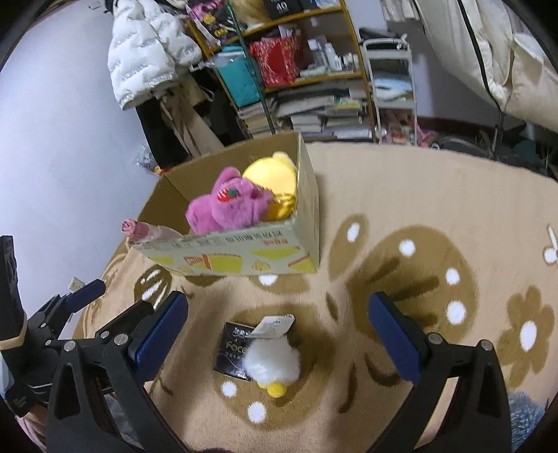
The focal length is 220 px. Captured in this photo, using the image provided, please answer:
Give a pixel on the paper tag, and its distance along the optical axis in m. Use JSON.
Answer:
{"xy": [274, 325], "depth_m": 0.219}

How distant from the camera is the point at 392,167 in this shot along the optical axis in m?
0.314

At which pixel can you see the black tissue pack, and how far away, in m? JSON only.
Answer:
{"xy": [231, 348], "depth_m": 0.212}

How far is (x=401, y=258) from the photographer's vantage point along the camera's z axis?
223mm

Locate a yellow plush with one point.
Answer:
(275,184)

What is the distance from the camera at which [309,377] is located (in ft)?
0.607

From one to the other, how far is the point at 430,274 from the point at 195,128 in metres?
1.214

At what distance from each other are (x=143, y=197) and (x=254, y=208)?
1.303 metres

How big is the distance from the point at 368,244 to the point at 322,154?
22.3 centimetres

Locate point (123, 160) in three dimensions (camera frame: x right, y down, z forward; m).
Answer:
(-0.922, -0.427, 0.994)

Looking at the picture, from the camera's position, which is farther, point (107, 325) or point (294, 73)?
point (294, 73)

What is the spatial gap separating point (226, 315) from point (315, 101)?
1.001m

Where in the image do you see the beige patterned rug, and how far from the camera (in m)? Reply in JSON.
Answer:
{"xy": [418, 216], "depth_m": 0.244}

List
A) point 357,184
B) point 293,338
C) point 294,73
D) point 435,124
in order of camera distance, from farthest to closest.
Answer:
point 435,124 → point 294,73 → point 357,184 → point 293,338

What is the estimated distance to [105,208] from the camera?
0.958 m

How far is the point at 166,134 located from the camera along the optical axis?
3.165 ft

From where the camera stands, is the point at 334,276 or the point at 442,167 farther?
the point at 442,167

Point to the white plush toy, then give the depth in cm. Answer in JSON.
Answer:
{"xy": [271, 359], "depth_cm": 17.1}

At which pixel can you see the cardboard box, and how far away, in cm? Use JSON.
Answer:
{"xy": [243, 258], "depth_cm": 23.8}

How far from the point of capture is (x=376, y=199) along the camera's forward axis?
28.6 centimetres

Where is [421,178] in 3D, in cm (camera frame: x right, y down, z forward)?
(22.7, -8.4, 27.8)

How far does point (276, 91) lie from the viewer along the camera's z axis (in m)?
0.906

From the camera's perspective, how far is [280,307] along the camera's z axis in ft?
0.808
